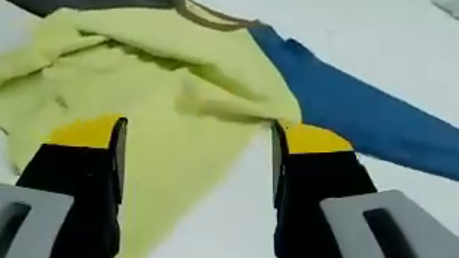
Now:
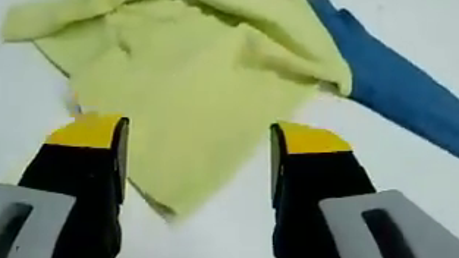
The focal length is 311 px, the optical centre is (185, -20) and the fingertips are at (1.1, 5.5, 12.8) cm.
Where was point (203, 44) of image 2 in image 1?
[139, 93]
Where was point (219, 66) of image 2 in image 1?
[155, 116]
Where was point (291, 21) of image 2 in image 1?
[231, 60]
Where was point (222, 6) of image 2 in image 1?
[159, 52]
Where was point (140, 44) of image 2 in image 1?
[76, 98]
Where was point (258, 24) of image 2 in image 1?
[196, 67]
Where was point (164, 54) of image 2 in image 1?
[100, 107]
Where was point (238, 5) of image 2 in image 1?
[176, 49]
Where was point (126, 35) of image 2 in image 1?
[63, 89]
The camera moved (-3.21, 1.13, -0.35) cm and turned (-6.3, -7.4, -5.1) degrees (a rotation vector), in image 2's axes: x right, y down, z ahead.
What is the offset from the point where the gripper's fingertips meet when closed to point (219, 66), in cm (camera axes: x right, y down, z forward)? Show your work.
In image 1: (155, 116)
Lens distortion: too large to triangulate
Depth ~ 27.0 cm
Right of the camera ~ 3.0 cm
Down from the camera ~ 7.8 cm
Offset = (right, down, depth) - fingertips = (3.0, 7.8, 27.0) - (1.1, 5.5, 12.8) = (1.9, 2.3, 14.2) cm
Between the fingers? no
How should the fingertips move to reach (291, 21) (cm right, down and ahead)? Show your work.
In image 1: (231, 60)
Lens distortion: too large to triangulate
Depth ~ 35.1 cm
Right of the camera ~ 12.5 cm
Down from the camera ~ 4.9 cm
Offset = (right, down, depth) - fingertips = (12.5, 4.9, 35.1) - (1.1, 5.5, 12.8) = (11.4, -0.6, 22.3) cm
Between the fingers? no
